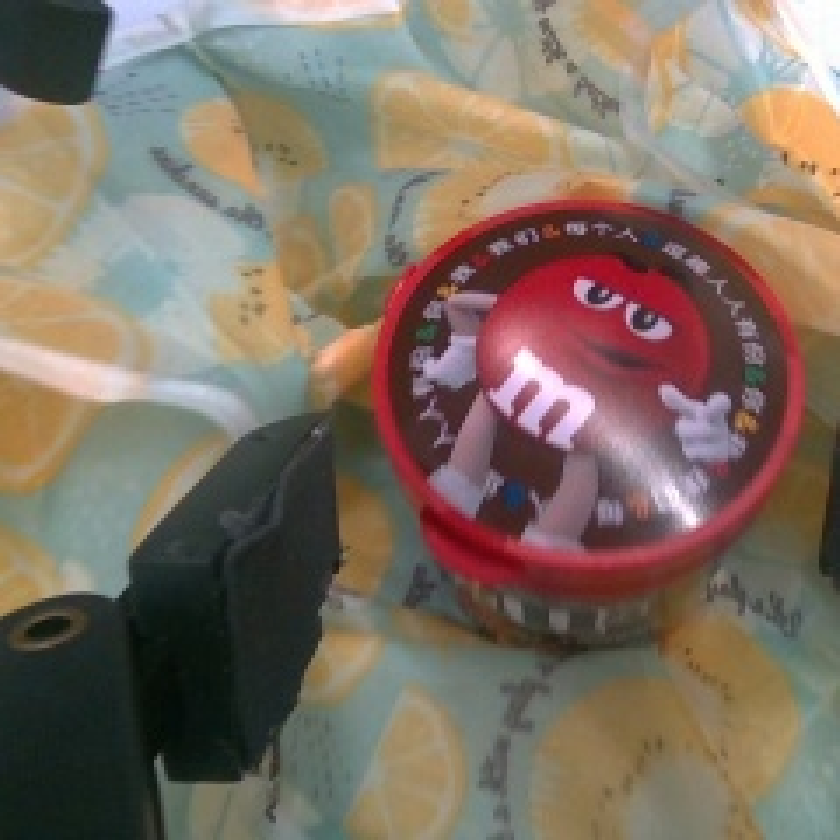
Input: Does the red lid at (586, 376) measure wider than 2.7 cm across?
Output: yep
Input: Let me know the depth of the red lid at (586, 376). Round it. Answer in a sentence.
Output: The red lid at (586, 376) lies at roughly 11 cm from the camera.
